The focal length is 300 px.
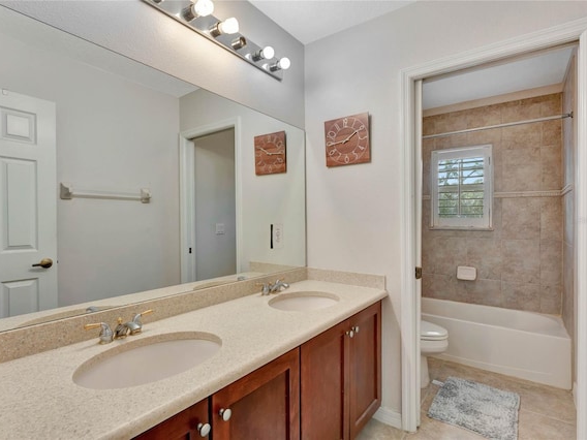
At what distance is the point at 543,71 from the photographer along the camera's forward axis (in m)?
2.45

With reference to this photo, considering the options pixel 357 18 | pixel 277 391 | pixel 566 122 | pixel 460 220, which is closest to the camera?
pixel 277 391

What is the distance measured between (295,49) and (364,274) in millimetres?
1576

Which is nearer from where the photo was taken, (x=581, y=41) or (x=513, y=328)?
(x=581, y=41)

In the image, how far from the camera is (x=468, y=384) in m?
2.26

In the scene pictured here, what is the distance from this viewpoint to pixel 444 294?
320cm

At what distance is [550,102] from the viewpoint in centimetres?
274

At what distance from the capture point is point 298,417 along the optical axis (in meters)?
1.14

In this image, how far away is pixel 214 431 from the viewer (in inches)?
32.0

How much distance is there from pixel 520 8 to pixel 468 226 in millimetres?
2046

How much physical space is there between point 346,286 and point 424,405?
37.3 inches

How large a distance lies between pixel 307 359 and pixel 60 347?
2.82ft

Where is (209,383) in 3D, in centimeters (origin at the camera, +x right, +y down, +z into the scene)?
(-22, 42, 78)

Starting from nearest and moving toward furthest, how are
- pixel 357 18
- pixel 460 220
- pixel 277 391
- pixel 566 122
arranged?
pixel 277 391
pixel 357 18
pixel 566 122
pixel 460 220

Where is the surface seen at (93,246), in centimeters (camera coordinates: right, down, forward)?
(-76, 10, 113)

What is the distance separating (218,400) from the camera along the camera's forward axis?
82cm

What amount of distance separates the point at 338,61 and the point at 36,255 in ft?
6.30

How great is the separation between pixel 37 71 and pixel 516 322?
12.1 feet

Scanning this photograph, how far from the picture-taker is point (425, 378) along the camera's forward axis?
2246 millimetres

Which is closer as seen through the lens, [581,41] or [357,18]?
[581,41]

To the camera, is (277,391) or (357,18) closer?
(277,391)

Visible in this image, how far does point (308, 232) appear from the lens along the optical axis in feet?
7.04

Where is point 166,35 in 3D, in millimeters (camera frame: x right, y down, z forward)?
(-559, -812, 1319)
